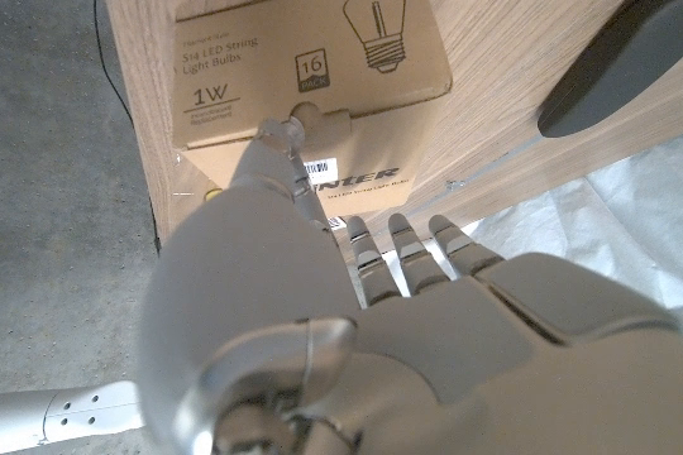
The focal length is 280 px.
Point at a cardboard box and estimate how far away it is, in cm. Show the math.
Pixel: (338, 62)
Endpoints: (173, 108), (438, 108)
Apparent size = 438 − 173 = 265 px
Real size ≈ 14.6 cm
Depth = focal length × real size / apparent size = 280 × 14.6 / 265 = 15.4 cm
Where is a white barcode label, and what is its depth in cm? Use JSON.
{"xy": [321, 168], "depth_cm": 18.6}
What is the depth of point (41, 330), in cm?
64.4
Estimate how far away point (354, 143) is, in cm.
16.7
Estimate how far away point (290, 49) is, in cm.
15.5
